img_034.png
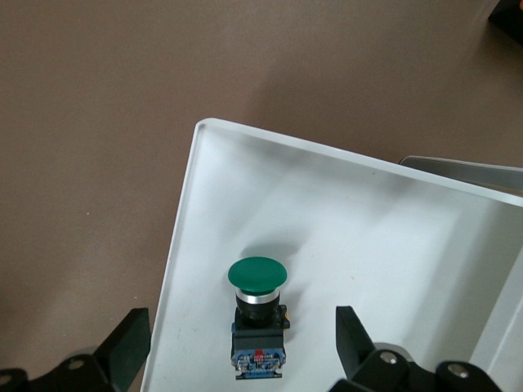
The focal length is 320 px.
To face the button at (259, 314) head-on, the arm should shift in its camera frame down.
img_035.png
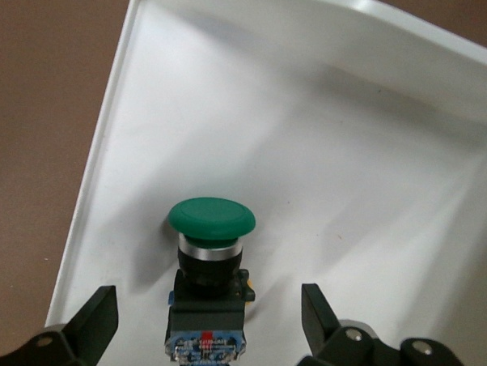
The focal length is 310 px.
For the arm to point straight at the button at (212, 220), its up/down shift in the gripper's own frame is 4.3 cm up.
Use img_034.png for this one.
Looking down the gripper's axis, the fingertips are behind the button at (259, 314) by 3.9 cm.
